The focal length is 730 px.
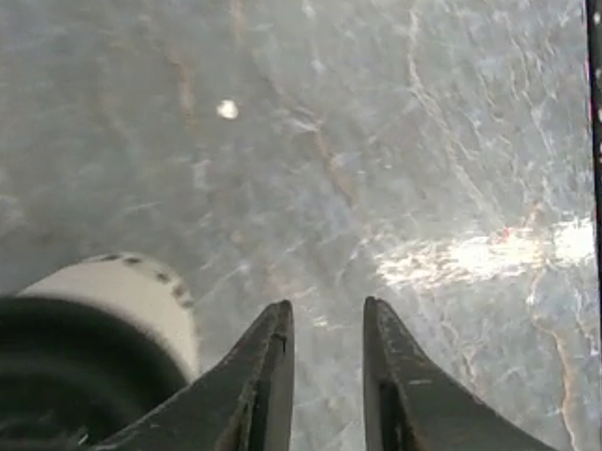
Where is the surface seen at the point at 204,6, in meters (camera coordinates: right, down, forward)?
(-0.038, -0.086, 0.289)

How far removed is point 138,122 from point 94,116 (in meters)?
0.02

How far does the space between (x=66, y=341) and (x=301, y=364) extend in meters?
0.15

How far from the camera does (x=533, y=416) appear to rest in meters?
0.33

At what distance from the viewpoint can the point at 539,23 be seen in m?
0.29

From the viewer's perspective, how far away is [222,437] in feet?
0.27

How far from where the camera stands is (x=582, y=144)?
0.30 metres

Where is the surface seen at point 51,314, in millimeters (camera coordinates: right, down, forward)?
(-67, 24, 198)

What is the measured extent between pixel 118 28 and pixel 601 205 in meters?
0.21

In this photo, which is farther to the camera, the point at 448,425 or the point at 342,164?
the point at 342,164

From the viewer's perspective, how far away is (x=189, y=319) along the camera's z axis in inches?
11.93

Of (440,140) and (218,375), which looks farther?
(440,140)

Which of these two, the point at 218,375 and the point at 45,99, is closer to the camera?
the point at 218,375

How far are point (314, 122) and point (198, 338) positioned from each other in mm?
103

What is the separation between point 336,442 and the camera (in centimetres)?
33.0

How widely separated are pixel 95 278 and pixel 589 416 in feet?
0.75

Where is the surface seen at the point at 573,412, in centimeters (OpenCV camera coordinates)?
(12.6, 8.7, 33.1)

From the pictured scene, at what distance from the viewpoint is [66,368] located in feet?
0.62

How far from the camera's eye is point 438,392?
0.10 meters

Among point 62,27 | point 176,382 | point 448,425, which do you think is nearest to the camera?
point 448,425

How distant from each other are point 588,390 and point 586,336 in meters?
0.03

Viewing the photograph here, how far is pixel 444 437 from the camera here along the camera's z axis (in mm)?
80

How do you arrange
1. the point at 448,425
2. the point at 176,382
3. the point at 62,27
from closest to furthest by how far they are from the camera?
the point at 448,425, the point at 176,382, the point at 62,27
